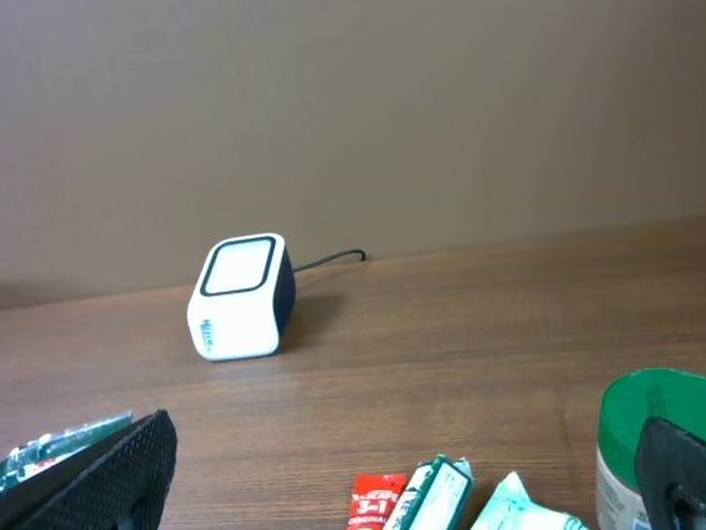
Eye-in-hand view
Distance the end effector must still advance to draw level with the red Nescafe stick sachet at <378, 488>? 13.2 centimeters along the approach axis.
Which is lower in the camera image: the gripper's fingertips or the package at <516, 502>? In the camera image, the package at <516, 502> appears lower than the gripper's fingertips.
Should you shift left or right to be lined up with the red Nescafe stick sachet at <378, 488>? Confirmed: left.
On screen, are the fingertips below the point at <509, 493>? No.
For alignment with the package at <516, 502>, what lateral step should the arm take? From here, 5.9 centimeters right.
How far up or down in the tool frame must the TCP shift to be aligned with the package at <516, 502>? It's 15.0 centimeters down.
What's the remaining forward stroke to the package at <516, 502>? 10.7 centimeters.
